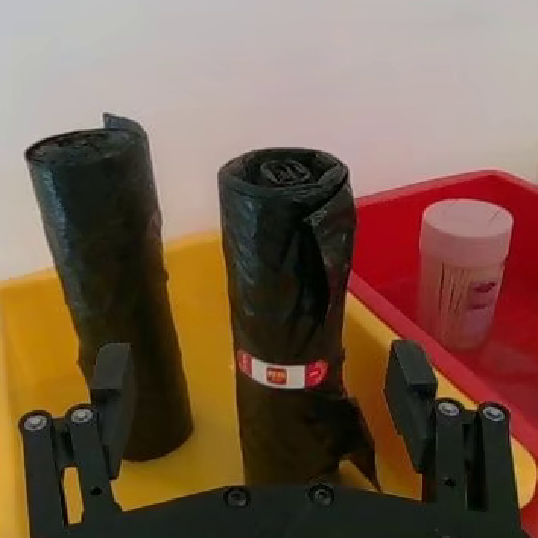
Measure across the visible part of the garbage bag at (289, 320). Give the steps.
Physical span ≈ 4.5 cm
Edges: (231, 326), (344, 316)
Span in the image = sqrt((344 - 231)^2 + (326 - 316)^2) = 113 px
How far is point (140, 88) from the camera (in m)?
0.37
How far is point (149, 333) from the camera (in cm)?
27.6
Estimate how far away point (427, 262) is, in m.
0.39
